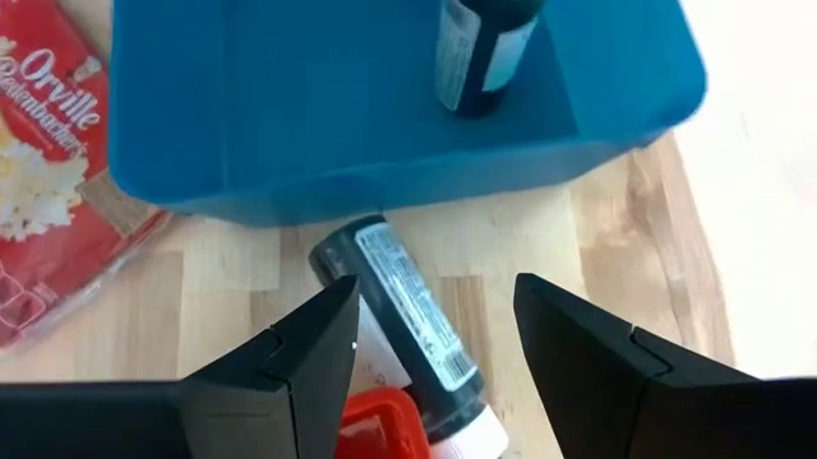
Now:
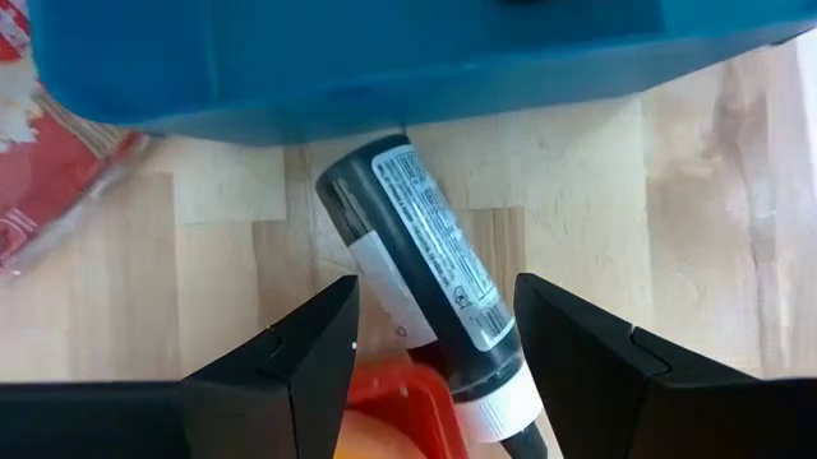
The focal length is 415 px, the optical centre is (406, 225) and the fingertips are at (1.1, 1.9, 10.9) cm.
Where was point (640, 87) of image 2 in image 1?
[564, 177]
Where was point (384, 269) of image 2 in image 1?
[366, 322]
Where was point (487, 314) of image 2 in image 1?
[453, 360]
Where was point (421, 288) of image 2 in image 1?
[397, 337]
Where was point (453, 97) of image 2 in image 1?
[421, 185]
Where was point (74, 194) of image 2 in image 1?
[97, 268]
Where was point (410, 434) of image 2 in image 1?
out of view
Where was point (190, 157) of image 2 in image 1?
[200, 238]
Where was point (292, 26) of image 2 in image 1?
[292, 133]
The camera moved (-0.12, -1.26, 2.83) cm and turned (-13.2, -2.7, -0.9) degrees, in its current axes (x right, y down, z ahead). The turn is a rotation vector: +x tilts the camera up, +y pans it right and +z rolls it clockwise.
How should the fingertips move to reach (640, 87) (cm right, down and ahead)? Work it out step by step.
In image 1: (564, 177)
Lens distortion: small
Without the rotation = (564, 177) rotated by (13.2, 2.7, 0.9) degrees = (598, 76)
Parallax in x = 598 − 640 = -42 px
Pixels from centre = 598 − 406 = 192 px
Depth = (focal length × move right − pixels from centre × move ahead) ÷ parallax = (415 × (-0.12) − 192 × 2.83) ÷ (-42) = (-49.8 − 543.36) ÷ (-42) = -593.16 ÷ (-42) = 14.1 cm
Right of the camera = (x − centre x) × depth ÷ focal length = (640 − 406) × 14.1 ÷ 415 = 8.0 cm
Down from the camera = (y − centre y) × depth ÷ focal length = (87 − 225) × 14.1 ÷ 415 = -4.7 cm
From the fingertips = (right, down, depth) − fingertips = (8.0, -4.7, 14.1) − (1.1, 1.9, 10.9) = (6.9, -6.6, 3.2) cm
Between the fingers? no
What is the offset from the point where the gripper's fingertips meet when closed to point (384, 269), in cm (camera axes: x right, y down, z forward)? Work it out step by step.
In image 1: (366, 322)
Lens distortion: small
Without the rotation = (366, 322) rotated by (13.2, 2.7, 0.9) degrees = (386, 224)
Parallax in y = 224 − 269 = -45 px
Pixels from centre = 224 − 225 = -1 px
Depth = (focal length × move down − pixels from centre × move ahead) ÷ parallax = (415 × (-1.26) − (-1) × 2.83) ÷ (-45) = (-522.9 − (-2.83)) ÷ (-45) = -520.07 ÷ (-45) = 11.6 cm
Right of the camera = (x − centre x) × depth ÷ focal length = (384 − 406) × 11.6 ÷ 415 = -0.6 cm
Down from the camera = (y − centre y) × depth ÷ focal length = (269 − 225) × 11.6 ÷ 415 = 1.2 cm
From the fingertips = (right, down, depth) − fingertips = (-0.6, 1.2, 11.6) − (1.1, 1.9, 10.9) = (-1.7, -0.7, 0.7) cm
Between the fingers? maybe
